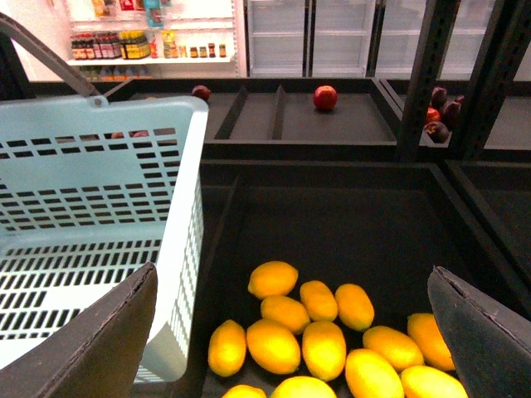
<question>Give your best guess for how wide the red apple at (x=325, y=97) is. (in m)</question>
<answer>That'd be about 0.100 m.</answer>
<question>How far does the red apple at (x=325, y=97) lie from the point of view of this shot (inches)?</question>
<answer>Roughly 53.8 in from the viewpoint.</answer>
